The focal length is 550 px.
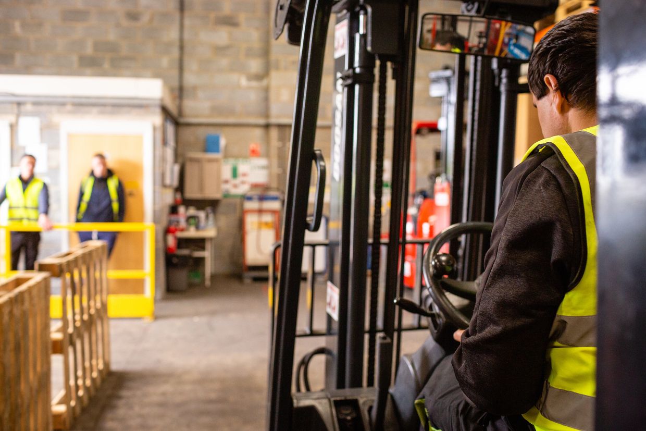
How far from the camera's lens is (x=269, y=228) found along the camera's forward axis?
32.0ft

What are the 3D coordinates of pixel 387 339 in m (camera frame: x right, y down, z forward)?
(0.20, 0.39, 1.70)

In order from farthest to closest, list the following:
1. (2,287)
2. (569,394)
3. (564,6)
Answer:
(564,6), (2,287), (569,394)

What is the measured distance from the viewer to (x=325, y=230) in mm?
9680

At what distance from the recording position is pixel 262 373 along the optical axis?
5.00 meters

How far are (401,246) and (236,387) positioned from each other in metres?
3.18

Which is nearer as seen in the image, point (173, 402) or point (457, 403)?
point (457, 403)

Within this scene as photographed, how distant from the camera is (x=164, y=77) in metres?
10.1

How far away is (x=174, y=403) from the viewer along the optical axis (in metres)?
4.32

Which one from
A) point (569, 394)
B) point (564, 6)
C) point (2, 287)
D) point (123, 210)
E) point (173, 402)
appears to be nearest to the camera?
point (569, 394)

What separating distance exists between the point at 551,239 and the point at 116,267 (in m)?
7.64

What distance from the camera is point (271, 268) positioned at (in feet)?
11.8

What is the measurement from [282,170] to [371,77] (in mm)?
8365

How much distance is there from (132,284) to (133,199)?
1219mm

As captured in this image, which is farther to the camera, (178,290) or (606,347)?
(178,290)

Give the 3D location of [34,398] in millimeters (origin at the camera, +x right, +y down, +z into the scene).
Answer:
(-1663, 1055, 3146)

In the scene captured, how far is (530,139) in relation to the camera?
5.93 m

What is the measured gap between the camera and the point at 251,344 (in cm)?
588

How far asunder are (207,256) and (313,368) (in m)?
4.86

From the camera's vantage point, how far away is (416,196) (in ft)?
29.3

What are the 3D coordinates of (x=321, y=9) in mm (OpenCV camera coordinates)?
(-6, -686, 1818)

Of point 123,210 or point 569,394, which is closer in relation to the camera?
point 569,394

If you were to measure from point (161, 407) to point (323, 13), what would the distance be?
3479 mm
